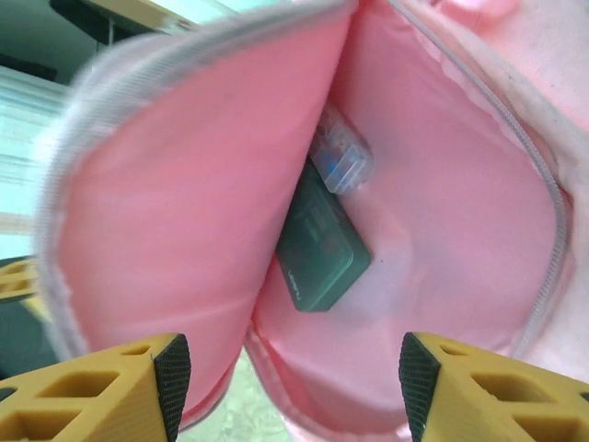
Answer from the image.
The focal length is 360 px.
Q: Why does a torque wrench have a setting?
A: It lets the user tighten a bolt to a chosen torque without overtightening it.
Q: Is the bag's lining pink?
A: Yes, the lining of the bag is pink.
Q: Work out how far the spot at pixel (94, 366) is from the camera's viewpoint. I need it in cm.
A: It's about 7.2 cm away.
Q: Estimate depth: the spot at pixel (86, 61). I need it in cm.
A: The spot at pixel (86, 61) sits about 245.0 cm away.
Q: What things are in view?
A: In view are a pink zippered bag, a dark green box-shaped item, a small clear plastic item and yellow gripper fingers with dark pads.
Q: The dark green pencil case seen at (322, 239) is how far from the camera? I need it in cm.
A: Somewhere near 25.9 cm.
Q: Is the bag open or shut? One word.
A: Open
